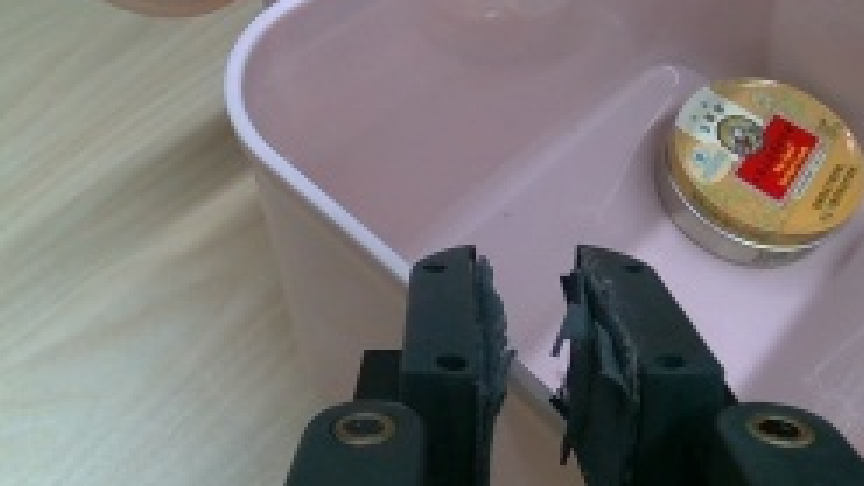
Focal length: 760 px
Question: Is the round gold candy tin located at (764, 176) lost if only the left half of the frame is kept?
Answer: yes

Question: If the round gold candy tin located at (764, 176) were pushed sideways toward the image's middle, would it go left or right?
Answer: left

